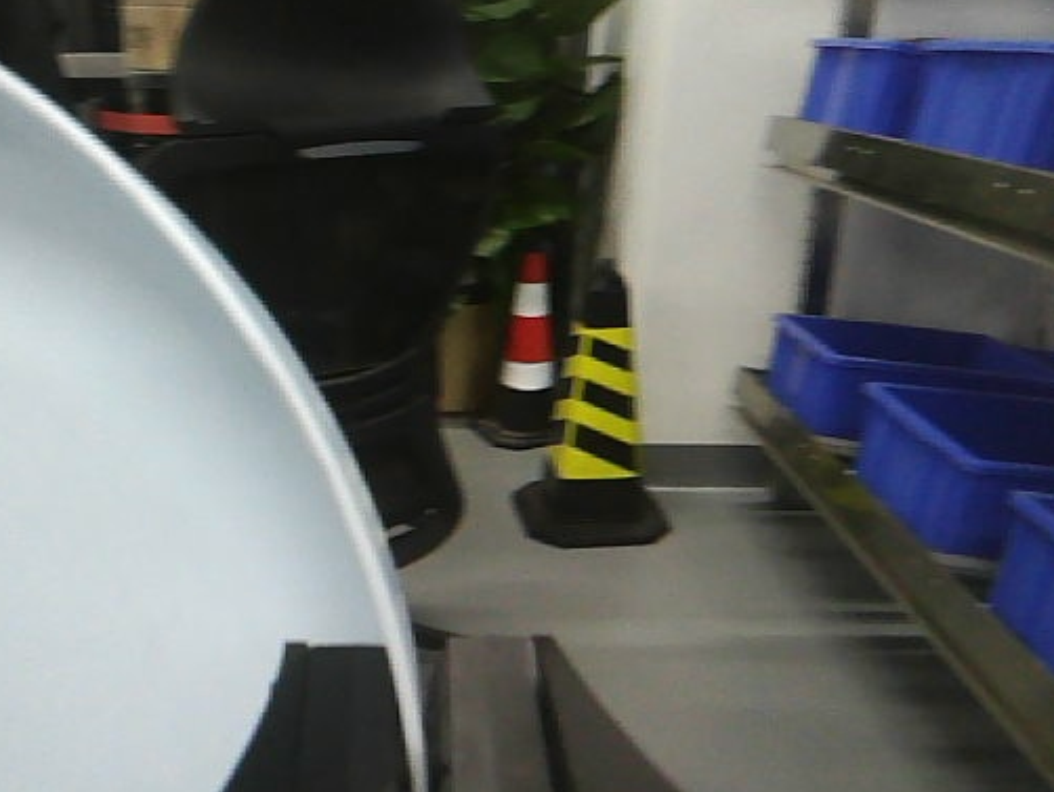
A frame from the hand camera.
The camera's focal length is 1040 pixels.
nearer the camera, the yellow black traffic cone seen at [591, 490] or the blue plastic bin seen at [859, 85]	the blue plastic bin
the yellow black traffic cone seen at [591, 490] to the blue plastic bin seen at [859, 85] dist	98 centimeters
